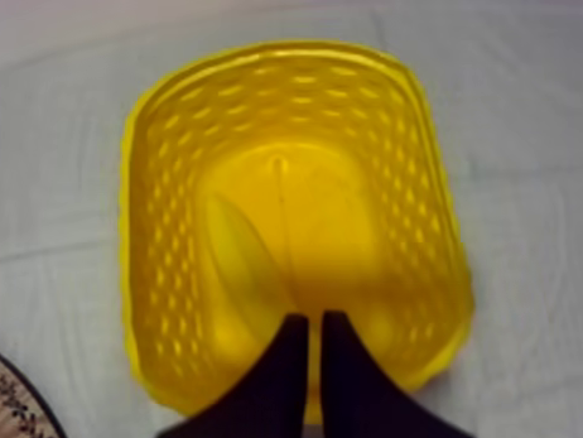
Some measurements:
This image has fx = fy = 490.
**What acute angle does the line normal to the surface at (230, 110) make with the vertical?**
83 degrees

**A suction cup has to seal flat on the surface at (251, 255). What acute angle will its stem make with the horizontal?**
88 degrees

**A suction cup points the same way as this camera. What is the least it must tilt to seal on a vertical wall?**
71 degrees

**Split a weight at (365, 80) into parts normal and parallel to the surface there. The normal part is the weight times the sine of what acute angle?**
11 degrees

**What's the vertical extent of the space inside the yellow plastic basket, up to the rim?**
11 centimetres

